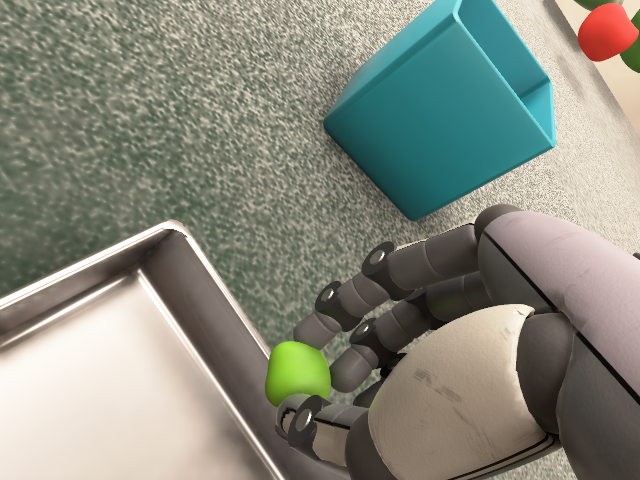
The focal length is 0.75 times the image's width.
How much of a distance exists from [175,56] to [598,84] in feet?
5.636

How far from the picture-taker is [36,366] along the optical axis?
0.658ft

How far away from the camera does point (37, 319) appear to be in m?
0.207

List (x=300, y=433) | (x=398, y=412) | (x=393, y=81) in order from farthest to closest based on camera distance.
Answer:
(x=393, y=81) > (x=300, y=433) > (x=398, y=412)

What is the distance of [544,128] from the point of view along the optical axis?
396 millimetres

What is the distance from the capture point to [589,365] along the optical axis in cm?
6.6

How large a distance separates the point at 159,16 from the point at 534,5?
1412 mm

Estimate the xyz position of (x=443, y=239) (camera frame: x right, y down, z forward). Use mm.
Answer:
(32, 0, 127)

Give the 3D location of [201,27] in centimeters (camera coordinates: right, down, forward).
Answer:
(-8.9, -16.0, 36.7)

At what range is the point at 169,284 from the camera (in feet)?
0.794

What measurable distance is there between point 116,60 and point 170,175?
0.264 feet

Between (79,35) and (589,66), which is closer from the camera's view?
(79,35)

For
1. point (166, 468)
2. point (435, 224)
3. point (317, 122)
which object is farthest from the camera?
point (435, 224)

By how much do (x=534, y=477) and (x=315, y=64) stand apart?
1.370 ft

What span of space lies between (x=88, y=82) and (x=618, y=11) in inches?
52.70

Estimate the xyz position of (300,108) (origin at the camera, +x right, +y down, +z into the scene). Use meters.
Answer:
(-0.016, -0.111, 0.411)

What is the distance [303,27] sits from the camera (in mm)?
470

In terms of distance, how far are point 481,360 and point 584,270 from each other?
2.3 cm

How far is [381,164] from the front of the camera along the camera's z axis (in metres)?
0.423

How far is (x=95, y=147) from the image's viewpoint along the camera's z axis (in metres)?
0.266

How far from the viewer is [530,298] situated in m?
0.084

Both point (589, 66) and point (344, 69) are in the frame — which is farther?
point (589, 66)

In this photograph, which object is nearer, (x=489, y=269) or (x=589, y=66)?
(x=489, y=269)
